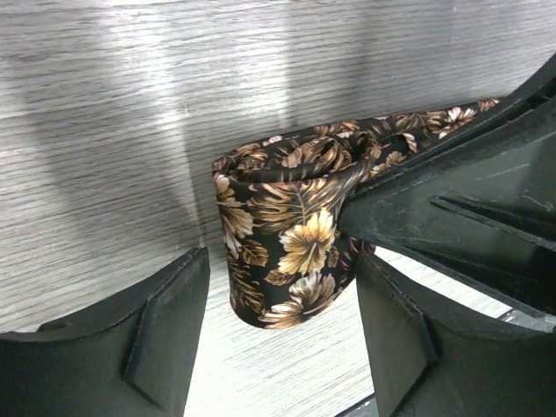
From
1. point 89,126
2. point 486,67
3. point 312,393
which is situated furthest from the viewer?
point 312,393

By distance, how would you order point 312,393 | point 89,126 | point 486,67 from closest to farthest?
point 89,126 → point 486,67 → point 312,393

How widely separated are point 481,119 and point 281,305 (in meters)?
0.10

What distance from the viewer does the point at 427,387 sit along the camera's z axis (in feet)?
0.23

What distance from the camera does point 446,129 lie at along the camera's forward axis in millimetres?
178

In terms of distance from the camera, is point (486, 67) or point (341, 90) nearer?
point (341, 90)

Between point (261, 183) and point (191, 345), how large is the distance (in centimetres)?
5.6

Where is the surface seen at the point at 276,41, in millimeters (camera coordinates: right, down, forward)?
(0, -59, 133)

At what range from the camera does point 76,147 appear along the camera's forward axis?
0.12 meters

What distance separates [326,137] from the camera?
0.457 feet

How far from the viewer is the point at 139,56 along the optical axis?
0.378 feet

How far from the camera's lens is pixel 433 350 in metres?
0.07

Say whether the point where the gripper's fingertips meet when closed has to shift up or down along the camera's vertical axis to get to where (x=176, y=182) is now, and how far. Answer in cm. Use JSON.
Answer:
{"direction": "up", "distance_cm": 2.8}

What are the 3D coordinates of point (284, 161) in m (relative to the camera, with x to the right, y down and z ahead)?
(0.002, -0.016, 0.126)

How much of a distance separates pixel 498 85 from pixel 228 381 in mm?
214

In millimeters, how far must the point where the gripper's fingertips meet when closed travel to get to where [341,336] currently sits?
103

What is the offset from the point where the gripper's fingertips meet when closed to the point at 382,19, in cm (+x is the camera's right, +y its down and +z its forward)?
(4.1, -9.5, 0.1)

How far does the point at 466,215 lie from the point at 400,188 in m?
0.02

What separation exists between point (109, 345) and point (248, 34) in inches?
4.16

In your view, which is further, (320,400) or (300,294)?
(320,400)

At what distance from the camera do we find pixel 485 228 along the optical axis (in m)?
0.12

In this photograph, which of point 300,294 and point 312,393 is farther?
point 312,393

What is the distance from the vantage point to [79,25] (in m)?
0.10

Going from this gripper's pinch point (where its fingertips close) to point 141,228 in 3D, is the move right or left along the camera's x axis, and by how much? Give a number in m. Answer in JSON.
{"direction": "left", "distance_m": 0.051}

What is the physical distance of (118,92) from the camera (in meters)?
0.12

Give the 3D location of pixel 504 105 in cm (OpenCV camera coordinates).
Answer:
(7.8, -3.6, 12.7)

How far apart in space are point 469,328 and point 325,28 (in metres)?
0.12
